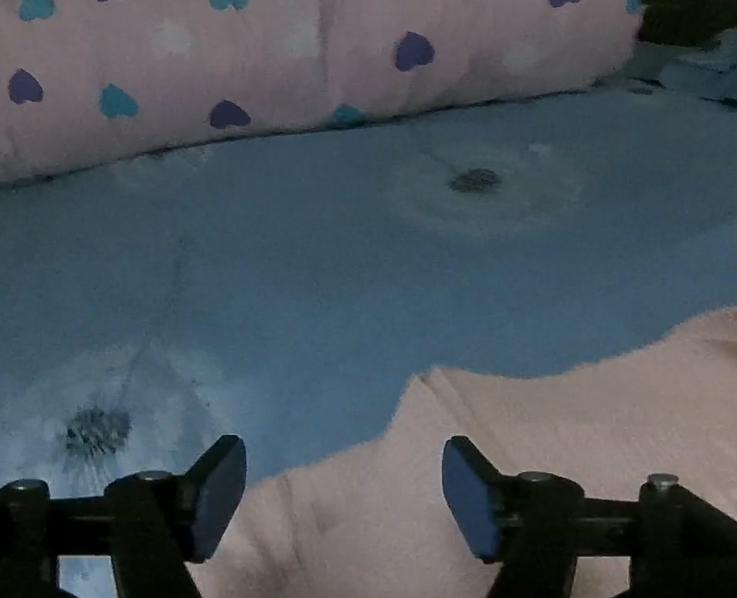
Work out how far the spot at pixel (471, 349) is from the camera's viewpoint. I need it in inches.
That's 12.1 inches.
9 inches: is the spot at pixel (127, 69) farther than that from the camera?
Yep
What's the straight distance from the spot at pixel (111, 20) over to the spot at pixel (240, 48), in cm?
Somewhere around 14.0 centimetres.
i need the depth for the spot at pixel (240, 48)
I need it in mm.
Somewhere near 516 millimetres.
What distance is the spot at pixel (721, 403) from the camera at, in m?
Roughly 0.241 metres from the viewpoint.
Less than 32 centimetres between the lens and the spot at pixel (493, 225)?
Nope
